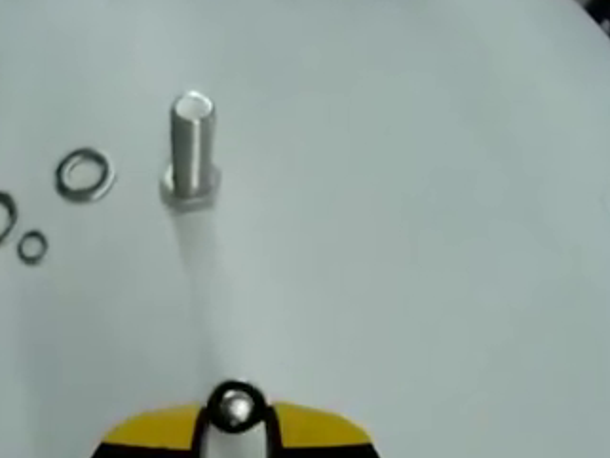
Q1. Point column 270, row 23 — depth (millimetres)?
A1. 302

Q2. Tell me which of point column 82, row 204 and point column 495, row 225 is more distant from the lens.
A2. point column 495, row 225

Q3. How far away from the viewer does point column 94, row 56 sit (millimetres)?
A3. 244

